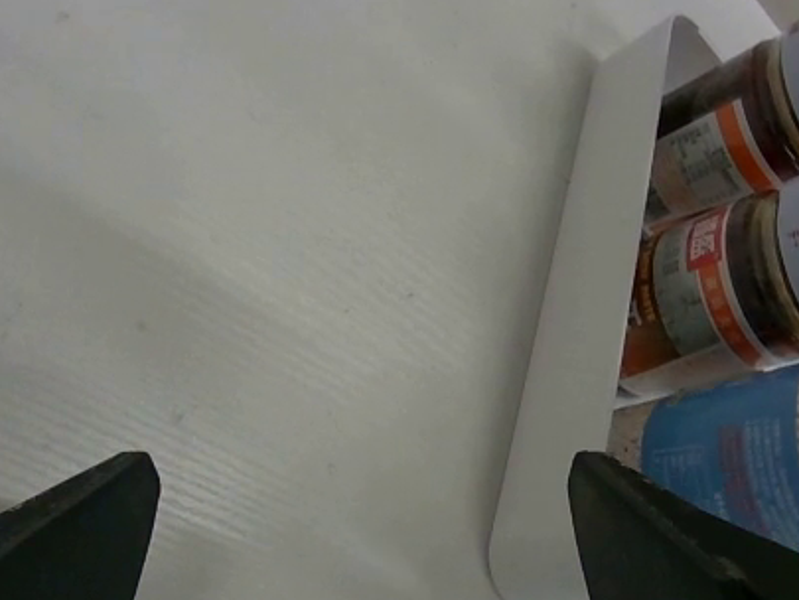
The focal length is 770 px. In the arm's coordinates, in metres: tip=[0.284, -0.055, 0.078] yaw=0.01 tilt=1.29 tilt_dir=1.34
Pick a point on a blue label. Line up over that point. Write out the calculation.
Blue label: pixel (721, 447)
Going straight down, the gripper lands at: (209, 512)
Offset right in the picture ≈ 0.124 m
Offset up in the picture ≈ 0.021 m
Picture right, in the arm's axes = (cos(yaw), sin(yaw)) = (cos(0.01), sin(0.01)) = (1.000, 0.010)
Picture up, in the arm's axes = (-sin(yaw), cos(yaw)) = (-0.010, 1.000)
Move = offset right · picture right + offset up · picture up = 0.124 · (1.000, 0.010) + 0.021 · (-0.010, 1.000) = (0.124, 0.022) m
Goal = tip + move = (0.284, -0.055) + (0.124, 0.022) = (0.408, -0.033) m
Length of the move = √(0.124² + 0.022²) = 0.126 m
Lined up before moving (within 0.02 m)? 0.126 ≥ 0.02, so no
